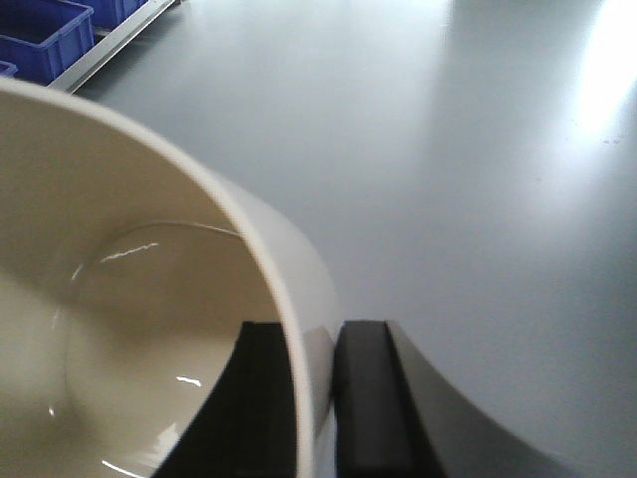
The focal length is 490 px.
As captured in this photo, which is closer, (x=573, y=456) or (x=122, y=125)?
(x=122, y=125)

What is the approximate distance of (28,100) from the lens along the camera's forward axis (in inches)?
4.37

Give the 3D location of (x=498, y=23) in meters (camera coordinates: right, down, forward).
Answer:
(0.885, -0.986, 2.465)

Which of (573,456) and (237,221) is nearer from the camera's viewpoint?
(237,221)

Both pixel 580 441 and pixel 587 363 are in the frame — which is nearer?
pixel 580 441

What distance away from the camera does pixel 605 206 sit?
59.98 inches

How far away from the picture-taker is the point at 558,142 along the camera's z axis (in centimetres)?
175.4

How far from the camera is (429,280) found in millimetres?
1343

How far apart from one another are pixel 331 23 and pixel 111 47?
1089 mm

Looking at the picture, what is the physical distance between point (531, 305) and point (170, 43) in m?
2.059

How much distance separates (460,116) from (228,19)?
1432 mm

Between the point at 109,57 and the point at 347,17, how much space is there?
1.209 m

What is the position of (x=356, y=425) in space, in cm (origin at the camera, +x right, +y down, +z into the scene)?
(0.6, 3.4, 8.4)

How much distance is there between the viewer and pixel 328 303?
12.1 centimetres

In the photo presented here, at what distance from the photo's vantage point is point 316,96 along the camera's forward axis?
6.711 feet

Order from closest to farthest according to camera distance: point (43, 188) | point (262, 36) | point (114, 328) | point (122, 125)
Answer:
point (122, 125)
point (43, 188)
point (114, 328)
point (262, 36)

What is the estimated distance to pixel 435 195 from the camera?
1584 millimetres

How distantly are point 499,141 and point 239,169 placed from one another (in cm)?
92.8

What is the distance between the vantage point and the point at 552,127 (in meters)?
1.818

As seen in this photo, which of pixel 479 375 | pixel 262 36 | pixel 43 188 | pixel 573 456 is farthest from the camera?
pixel 262 36

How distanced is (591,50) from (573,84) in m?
0.334

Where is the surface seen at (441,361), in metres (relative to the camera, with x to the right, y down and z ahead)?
(0.288, 0.331, 1.171)

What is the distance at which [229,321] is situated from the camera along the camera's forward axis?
16.4 cm
